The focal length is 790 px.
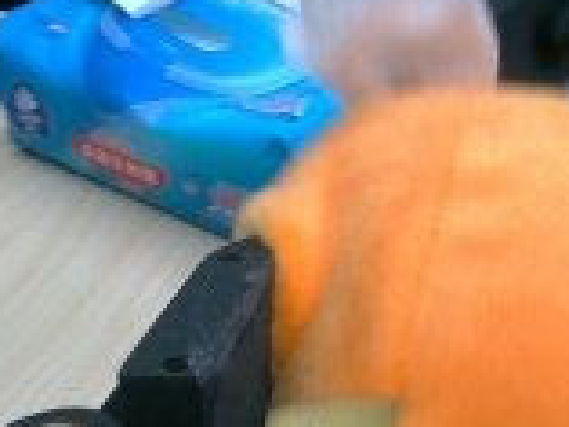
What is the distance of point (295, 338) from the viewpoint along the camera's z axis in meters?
0.095

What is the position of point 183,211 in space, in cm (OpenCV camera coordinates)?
(-4.3, 0.0, 36.7)

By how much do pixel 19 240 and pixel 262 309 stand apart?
12.05 inches

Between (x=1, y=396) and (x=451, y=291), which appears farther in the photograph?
(x=1, y=396)

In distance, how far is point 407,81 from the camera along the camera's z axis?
146mm

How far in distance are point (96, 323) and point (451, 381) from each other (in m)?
0.263

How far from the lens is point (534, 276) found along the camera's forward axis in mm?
82

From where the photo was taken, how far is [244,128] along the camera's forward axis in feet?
1.057

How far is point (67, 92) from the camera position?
38.0cm

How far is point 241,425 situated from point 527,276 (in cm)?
3.4

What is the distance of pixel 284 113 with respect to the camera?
0.323 metres

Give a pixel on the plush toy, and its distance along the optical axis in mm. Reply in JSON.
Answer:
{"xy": [520, 345], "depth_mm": 77}

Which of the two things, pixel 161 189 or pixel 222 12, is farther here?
pixel 222 12

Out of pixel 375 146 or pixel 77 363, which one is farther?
pixel 77 363

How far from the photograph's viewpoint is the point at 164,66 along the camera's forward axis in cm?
36.7

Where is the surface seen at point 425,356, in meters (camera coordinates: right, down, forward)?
(0.015, 0.015, 0.081)

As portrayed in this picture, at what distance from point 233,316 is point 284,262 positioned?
0.018 m

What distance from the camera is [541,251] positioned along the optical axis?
84 millimetres
